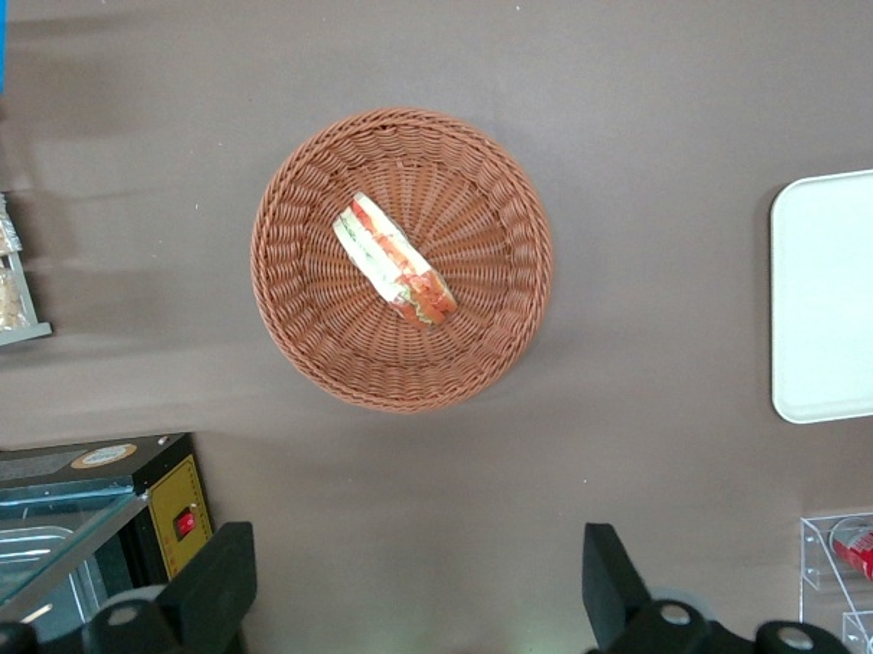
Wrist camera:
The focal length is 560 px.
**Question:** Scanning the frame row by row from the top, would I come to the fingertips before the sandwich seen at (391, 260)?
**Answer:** No.

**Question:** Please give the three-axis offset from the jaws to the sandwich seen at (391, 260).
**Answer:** 5.0 centimetres to the left, 7.8 centimetres up and 34.3 centimetres forward.

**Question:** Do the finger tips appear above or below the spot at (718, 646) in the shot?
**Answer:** In the shot, the finger tips are above the spot at (718, 646).

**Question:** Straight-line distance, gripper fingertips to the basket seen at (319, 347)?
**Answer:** The gap is 44.8 centimetres.

